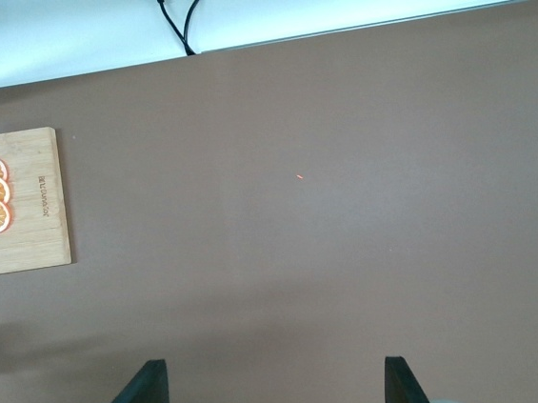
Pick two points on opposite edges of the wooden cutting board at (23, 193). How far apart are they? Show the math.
Physical span ≈ 23.6 cm
Opposite edges: (16, 132), (33, 268)
Span in the image = √((33 - 16)² + (268 - 132)²) = 137 px
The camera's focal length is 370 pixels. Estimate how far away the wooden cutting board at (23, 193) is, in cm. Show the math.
Distance = focal length · physical span / span in the image = 370 · 23.6 / 137 = 63.7 cm
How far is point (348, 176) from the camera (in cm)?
62.1
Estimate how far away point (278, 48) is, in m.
0.629
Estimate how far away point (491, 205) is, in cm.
61.1
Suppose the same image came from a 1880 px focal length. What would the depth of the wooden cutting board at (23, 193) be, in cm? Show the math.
Distance = focal length · physical span / span in the image = 1880 · 23.6 / 137 = 323.9 cm
